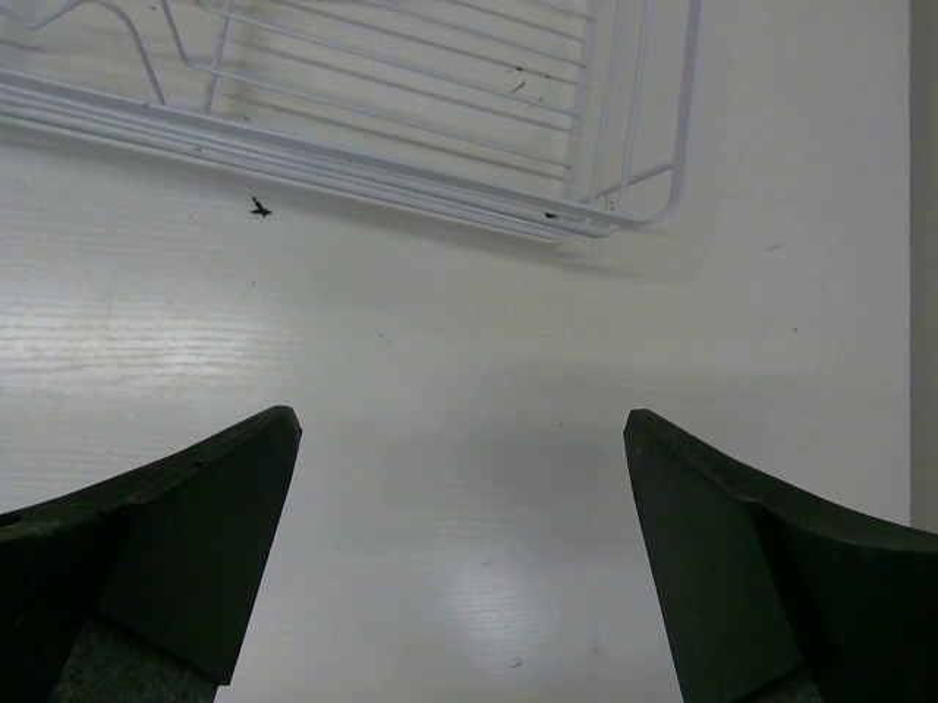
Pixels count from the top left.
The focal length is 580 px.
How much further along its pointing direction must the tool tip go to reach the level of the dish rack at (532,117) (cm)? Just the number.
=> 24.7
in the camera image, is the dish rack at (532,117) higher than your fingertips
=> yes
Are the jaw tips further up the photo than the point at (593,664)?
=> yes
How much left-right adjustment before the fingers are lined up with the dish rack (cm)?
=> right: 3.5
